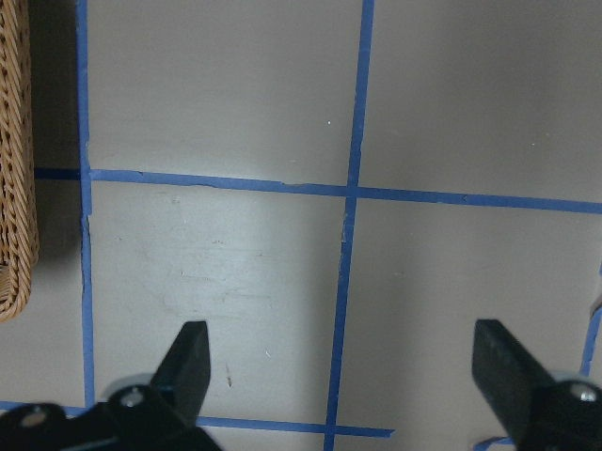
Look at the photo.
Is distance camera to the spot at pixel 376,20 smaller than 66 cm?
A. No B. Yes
B
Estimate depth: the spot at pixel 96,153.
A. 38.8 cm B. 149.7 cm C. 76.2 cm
A
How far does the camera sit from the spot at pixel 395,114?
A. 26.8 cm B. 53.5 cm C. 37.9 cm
C
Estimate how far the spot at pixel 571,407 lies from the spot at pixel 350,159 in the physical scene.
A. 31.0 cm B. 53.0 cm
A
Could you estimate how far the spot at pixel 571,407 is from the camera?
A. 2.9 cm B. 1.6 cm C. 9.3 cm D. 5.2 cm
C
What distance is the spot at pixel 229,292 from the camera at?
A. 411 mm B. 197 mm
A
